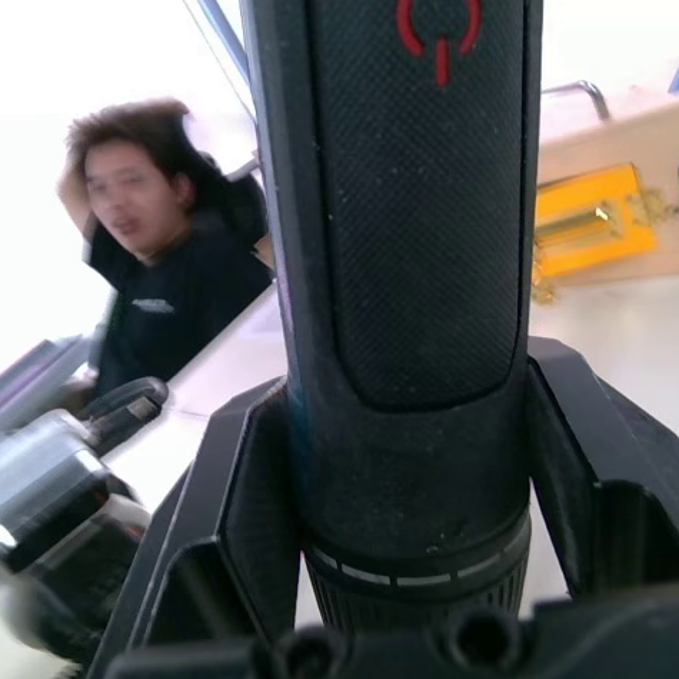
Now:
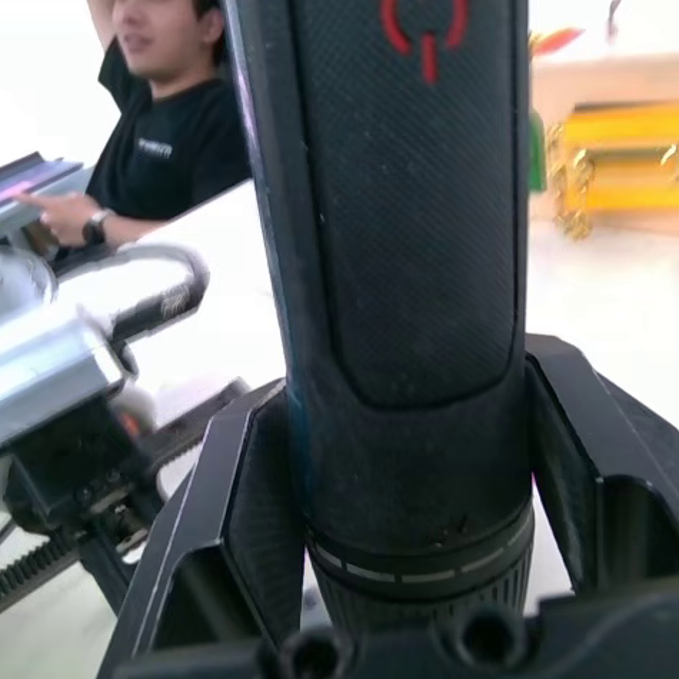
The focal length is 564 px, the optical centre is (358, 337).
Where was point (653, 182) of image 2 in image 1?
[595, 239]
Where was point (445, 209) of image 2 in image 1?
on the gripper
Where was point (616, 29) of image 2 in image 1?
hidden
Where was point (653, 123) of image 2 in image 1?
[576, 194]
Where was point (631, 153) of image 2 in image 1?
[565, 222]
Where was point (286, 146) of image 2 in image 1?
on the gripper
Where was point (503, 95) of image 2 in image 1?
on the gripper
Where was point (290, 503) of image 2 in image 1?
on the gripper
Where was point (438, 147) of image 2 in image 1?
on the gripper
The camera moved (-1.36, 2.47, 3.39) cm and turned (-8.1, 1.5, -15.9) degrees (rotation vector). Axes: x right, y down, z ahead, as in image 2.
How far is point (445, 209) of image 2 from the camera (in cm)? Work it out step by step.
Same point in image 1: it moves with the camera, so can't triangulate
Depth by eye ≈ 6.2 cm
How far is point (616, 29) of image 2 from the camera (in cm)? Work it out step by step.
Same point in image 1: hidden, so can't triangulate
Depth by eye ≈ 39.4 cm
